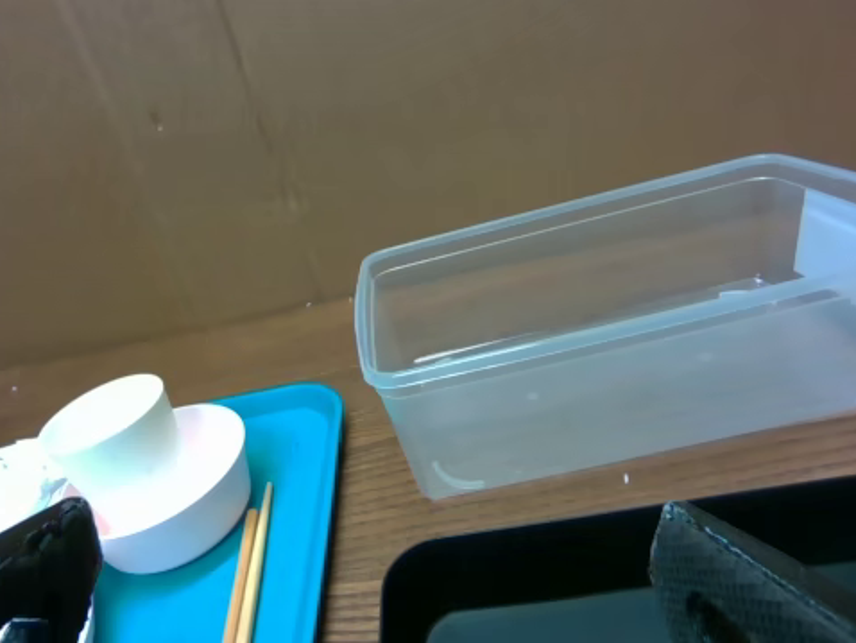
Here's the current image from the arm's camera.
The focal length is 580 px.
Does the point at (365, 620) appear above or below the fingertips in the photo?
In the photo, the point at (365, 620) is below the fingertips.
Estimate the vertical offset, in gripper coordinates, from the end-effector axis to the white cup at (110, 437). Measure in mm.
The TCP, moving up or down in the gripper's own frame to center on the white cup at (110, 437), needs to go 125 mm down.
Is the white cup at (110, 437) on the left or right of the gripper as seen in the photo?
Left, judging by the image.
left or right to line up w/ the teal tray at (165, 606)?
Left, that's it.
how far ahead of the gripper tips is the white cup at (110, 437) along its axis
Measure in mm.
Around 195 mm to go.
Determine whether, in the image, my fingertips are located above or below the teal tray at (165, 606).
In the image, the fingertips are above the teal tray at (165, 606).
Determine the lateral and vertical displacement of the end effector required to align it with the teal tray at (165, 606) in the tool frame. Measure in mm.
Go 118 mm to the left and 213 mm down.
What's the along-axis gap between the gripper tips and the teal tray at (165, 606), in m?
Approx. 0.157 m.
